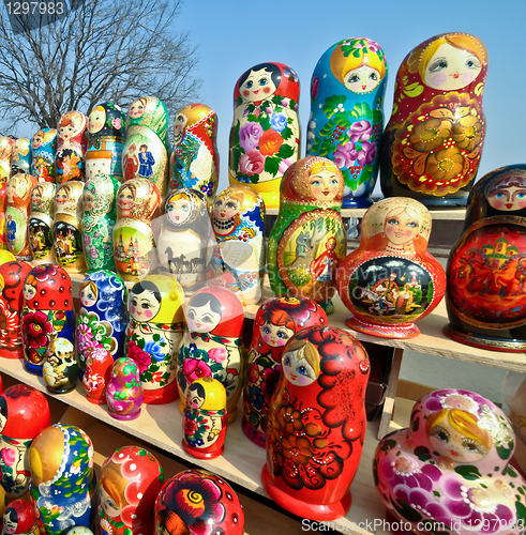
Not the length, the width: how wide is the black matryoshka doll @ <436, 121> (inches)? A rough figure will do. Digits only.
5

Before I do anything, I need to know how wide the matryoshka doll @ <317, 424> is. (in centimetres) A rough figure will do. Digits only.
9

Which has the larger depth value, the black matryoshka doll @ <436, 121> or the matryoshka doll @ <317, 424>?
black matryoshka doll

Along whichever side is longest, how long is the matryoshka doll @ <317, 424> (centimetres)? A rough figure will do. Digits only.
19

